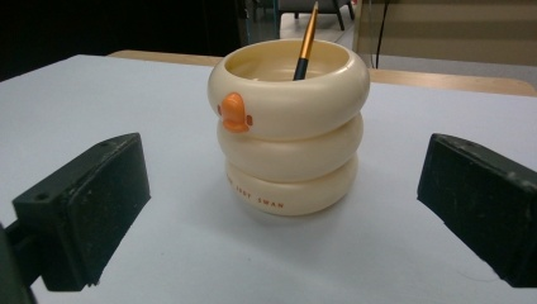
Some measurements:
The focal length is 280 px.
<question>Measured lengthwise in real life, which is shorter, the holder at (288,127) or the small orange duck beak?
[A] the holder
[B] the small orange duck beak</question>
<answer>B</answer>
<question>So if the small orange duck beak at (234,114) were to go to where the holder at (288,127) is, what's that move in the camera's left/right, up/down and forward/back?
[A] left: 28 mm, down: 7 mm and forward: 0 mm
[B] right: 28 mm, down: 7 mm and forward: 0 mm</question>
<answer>B</answer>
